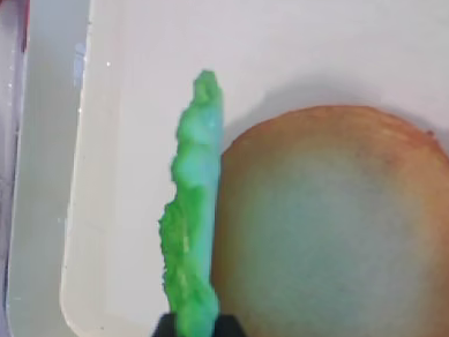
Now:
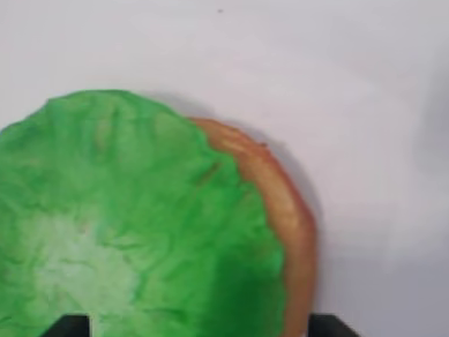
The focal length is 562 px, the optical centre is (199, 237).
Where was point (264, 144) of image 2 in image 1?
[431, 133]
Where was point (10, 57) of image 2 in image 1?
[155, 53]
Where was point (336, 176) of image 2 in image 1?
out of view
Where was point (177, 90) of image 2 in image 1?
[328, 78]
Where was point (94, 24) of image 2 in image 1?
[239, 14]
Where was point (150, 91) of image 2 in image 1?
[299, 80]
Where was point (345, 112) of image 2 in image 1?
out of view
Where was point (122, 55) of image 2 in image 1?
[269, 45]
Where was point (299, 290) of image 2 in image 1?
out of view
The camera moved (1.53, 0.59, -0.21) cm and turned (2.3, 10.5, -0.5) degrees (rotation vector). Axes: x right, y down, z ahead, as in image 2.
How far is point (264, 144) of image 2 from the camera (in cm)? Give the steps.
In image 1: (431, 133)
Lens distortion: small
With the camera's turn undone = (431, 133) rotated by (-2.3, -10.5, 0.5) degrees = (317, 163)
Disparity in x = 317 - 264 = 53 px
Pixels from centre = 317 - 199 = 118 px
Depth = (focal length * move right - pixels from centre * move ahead) / disparity = (562 * 1.53 - 118 * (-0.21)) / 53 = (859.86 - (-24.78)) / 53 = 884.64 / 53 = 16.7 cm
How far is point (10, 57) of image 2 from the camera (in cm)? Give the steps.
In image 1: (155, 53)
Lens distortion: small
With the camera's turn undone = (155, 53) rotated by (-2.3, -10.5, 0.5) degrees = (51, 72)
Disparity in x = 51 - 10 = 41 px
Pixels from centre = 51 - 199 = -148 px
Depth = (focal length * move right - pixels from centre * move ahead) / disparity = (562 * 1.53 - (-148) * (-0.21)) / 41 = (859.86 - 31.08) / 41 = 828.78 / 41 = 20.2 cm
